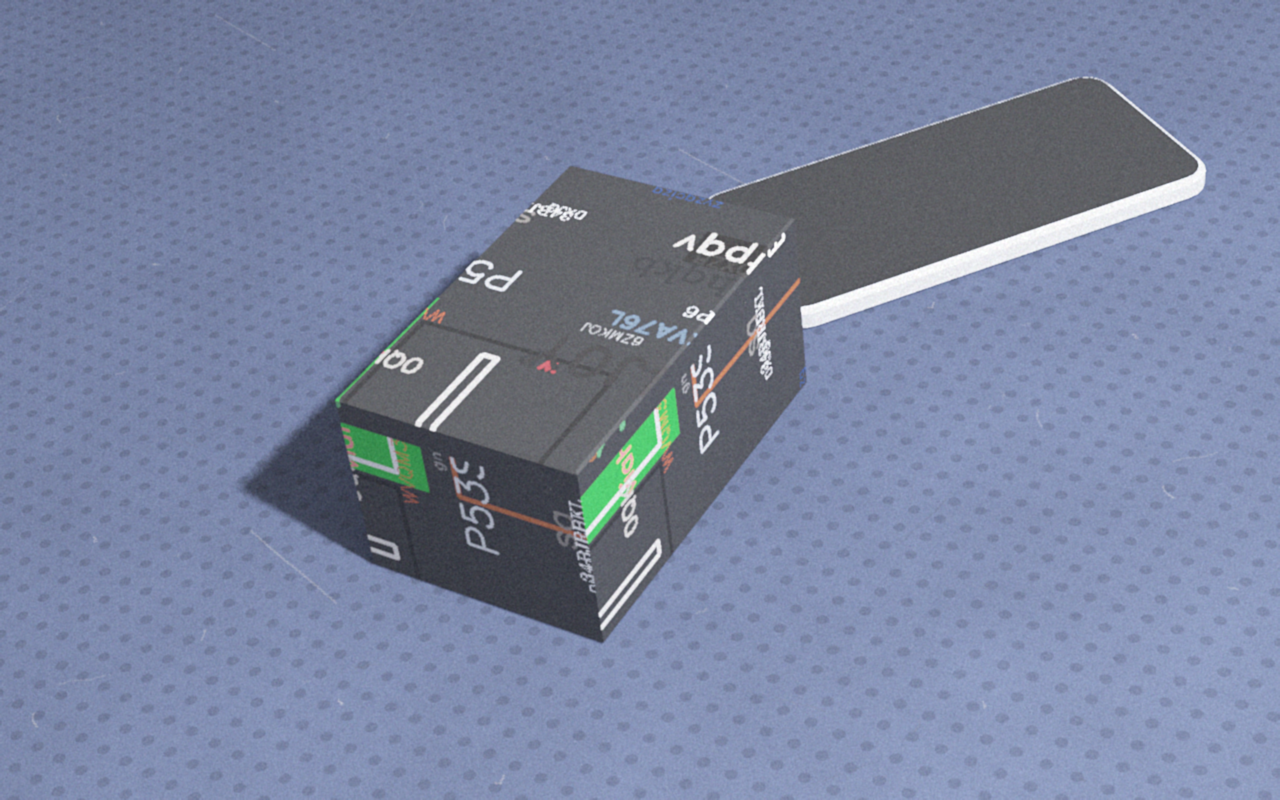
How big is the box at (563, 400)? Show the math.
Real size: about 13.7 cm
Endpoints: (424, 579), (719, 201)
Apparent size = sqrt((719 - 424)^2 + (579 - 201)^2) = 479 px
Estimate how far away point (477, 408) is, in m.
0.590
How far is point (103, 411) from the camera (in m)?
0.706
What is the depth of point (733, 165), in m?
0.777
